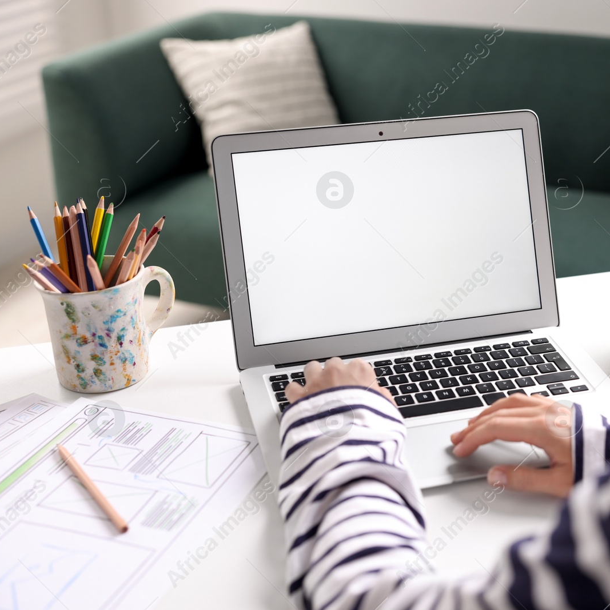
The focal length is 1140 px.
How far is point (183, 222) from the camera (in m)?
2.05
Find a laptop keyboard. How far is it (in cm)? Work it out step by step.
Position in the image: (463, 376)
Opposite edges: (274, 390), (573, 370)
Apparent size = sqrt((573 - 274)^2 + (390 - 370)^2) = 300 px
Physical size: about 27.6 cm
Depth = focal length * physical size / apparent size = 1140 * 27.6 / 300 = 104.9 cm
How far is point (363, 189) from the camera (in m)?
1.11
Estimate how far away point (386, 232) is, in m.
1.11
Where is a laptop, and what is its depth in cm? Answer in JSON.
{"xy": [399, 275], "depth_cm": 110.8}
